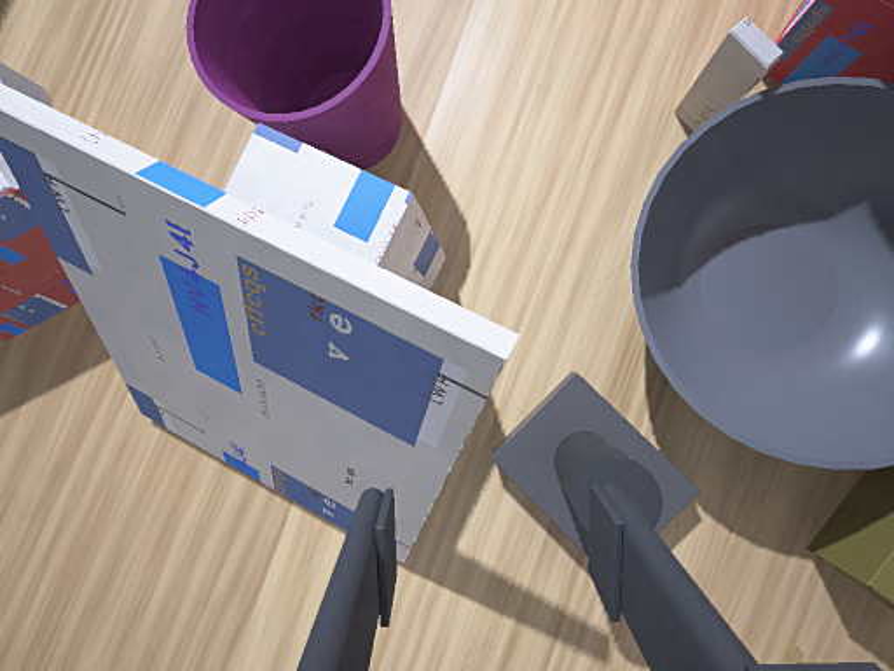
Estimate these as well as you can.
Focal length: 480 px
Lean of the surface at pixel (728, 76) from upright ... 0 degrees
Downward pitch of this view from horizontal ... 83 degrees
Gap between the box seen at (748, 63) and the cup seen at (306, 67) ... 0.134 meters
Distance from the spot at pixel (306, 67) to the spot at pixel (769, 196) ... 0.247 meters
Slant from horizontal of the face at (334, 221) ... 0 degrees
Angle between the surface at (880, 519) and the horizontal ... 90 degrees
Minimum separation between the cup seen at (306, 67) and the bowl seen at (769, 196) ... 0.120 meters
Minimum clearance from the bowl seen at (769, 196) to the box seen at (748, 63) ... 0.004 meters
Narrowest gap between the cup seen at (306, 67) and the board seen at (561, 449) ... 0.151 meters
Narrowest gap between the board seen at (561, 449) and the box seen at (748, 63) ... 0.138 meters
